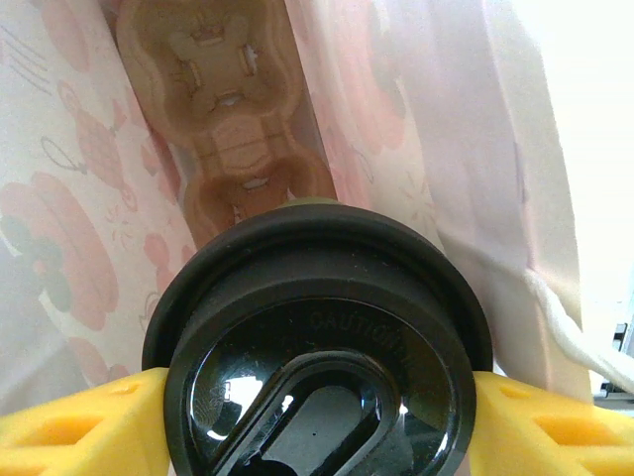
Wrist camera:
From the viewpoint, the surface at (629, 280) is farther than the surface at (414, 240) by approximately 280 mm.
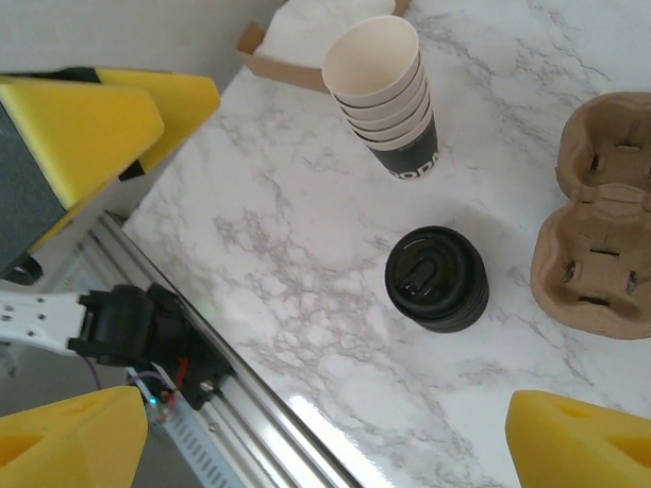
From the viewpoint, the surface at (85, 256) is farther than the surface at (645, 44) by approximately 265 mm.
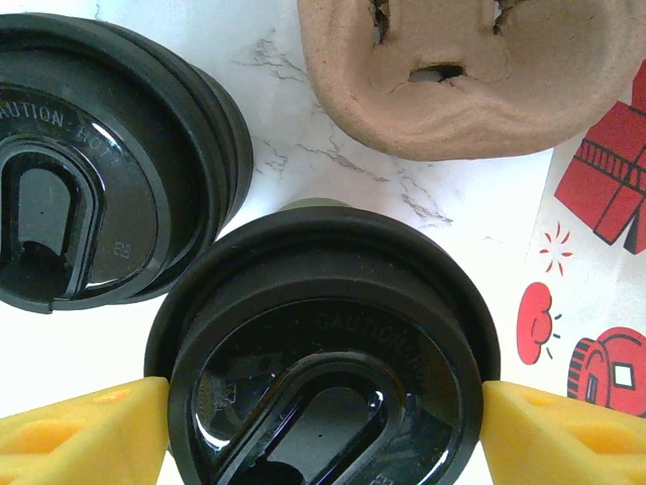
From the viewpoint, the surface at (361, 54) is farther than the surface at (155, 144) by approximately 36 mm.
